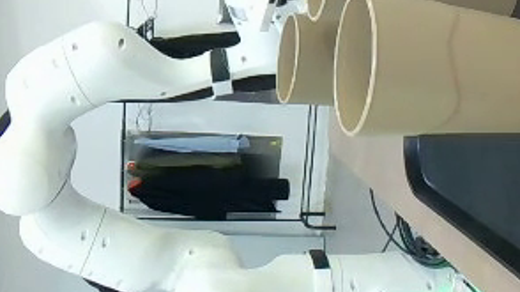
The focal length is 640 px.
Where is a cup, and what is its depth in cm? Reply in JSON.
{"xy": [421, 66], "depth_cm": 32.9}
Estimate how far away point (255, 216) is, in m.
4.35
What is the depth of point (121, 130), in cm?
436.9
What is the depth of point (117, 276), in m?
0.89
